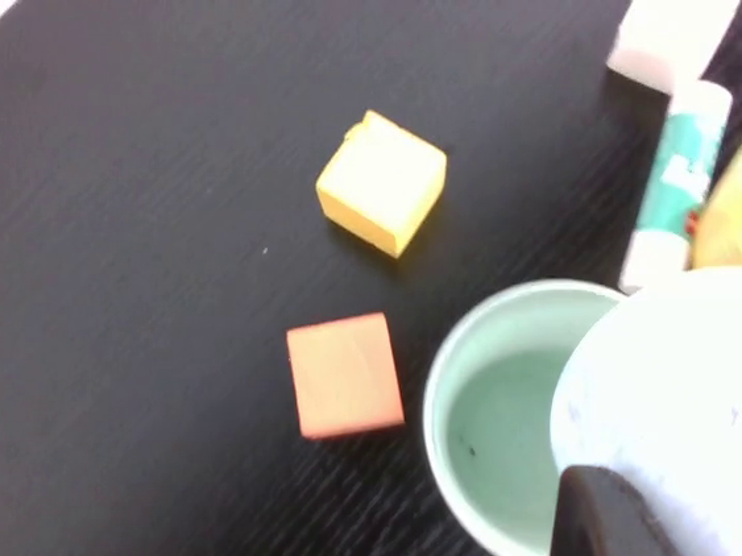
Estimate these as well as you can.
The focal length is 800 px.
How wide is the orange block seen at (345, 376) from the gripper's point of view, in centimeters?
3.8 cm.

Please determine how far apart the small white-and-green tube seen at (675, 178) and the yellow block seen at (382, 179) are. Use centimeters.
10.9 cm.

